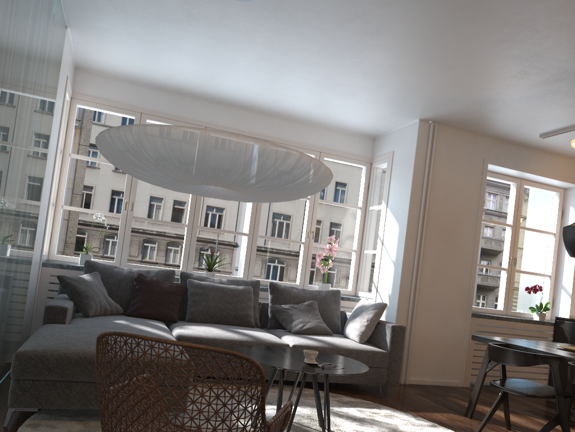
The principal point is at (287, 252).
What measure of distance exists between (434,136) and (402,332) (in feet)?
7.10

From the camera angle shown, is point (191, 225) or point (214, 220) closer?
point (191, 225)

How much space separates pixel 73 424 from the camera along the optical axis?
9.10ft

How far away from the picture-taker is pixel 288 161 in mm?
2625

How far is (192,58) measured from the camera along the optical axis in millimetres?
4439

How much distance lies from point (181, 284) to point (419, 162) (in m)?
2.78

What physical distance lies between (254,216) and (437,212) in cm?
202

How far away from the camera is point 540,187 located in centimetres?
612

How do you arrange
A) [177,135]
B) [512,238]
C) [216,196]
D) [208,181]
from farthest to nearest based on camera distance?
[512,238] > [216,196] > [208,181] > [177,135]

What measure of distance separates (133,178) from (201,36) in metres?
1.81

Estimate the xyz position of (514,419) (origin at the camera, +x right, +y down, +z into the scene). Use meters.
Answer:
(1.93, 1.42, 4.23)

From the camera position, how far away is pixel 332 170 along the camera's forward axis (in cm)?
5605

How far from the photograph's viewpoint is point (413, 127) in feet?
17.6

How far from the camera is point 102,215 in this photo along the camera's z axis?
16.3 feet

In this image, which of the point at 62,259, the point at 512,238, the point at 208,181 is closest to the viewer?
the point at 208,181

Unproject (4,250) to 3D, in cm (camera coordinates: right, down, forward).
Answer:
(-169, -2, 296)

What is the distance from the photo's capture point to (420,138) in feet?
17.3

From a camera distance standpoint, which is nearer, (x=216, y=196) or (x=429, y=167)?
(x=216, y=196)

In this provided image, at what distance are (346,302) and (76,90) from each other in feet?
11.9

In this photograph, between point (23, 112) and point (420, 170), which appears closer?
point (23, 112)

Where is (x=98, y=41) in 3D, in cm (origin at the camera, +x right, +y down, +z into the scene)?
(-165, -185, 433)

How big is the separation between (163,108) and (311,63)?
6.19 ft

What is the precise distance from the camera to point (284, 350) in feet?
11.0
